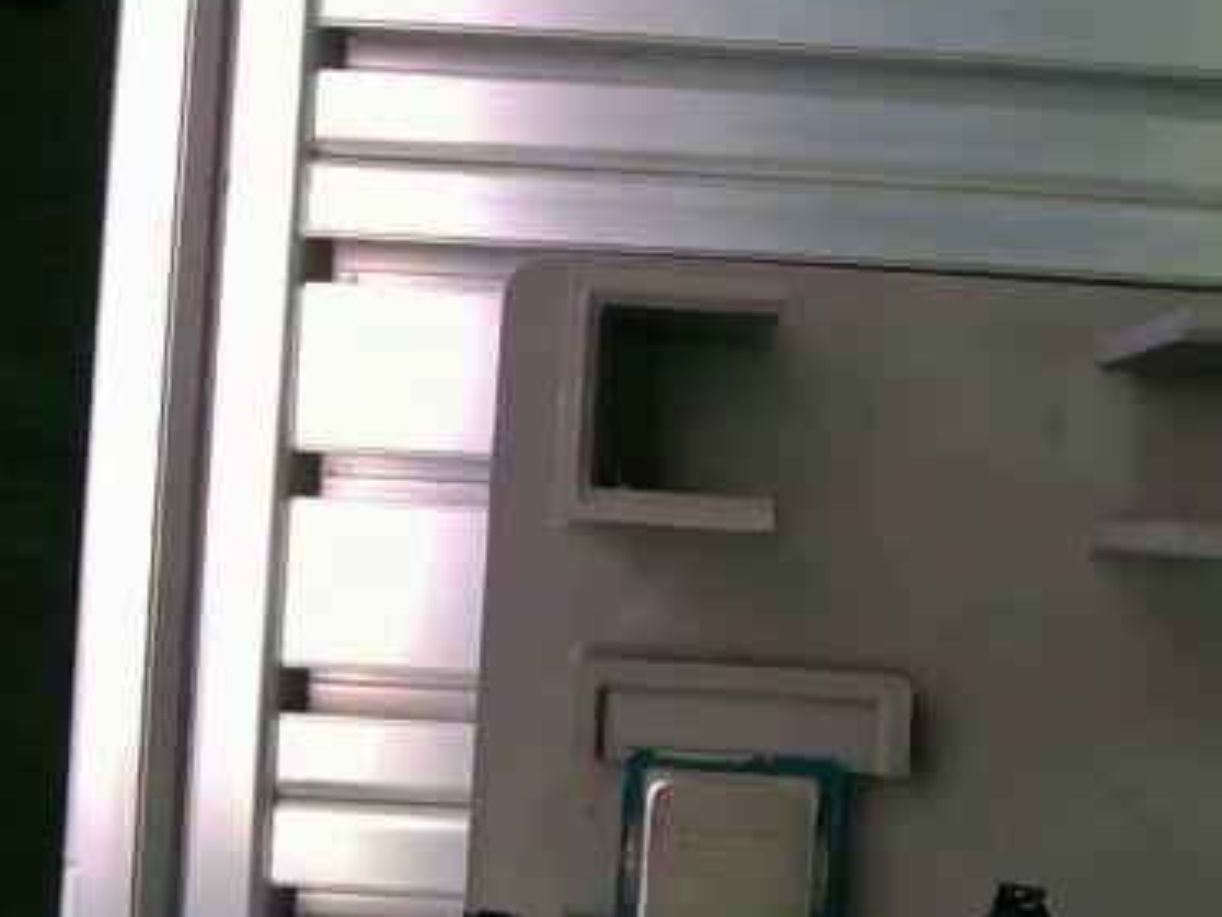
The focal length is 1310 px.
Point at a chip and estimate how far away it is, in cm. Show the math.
Position in the image: (727, 833)
Edges: (620, 855), (833, 869)
Apparent span = √((833 − 620)² + (869 − 855)²) = 213 px
Physical span ≈ 3.6 cm
Distance from the camera = focal length × physical span ÷ apparent span = 1310 × 3.6 ÷ 213 = 22.1 cm
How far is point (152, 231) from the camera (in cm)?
24.2
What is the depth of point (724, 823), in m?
0.219
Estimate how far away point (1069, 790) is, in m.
0.234
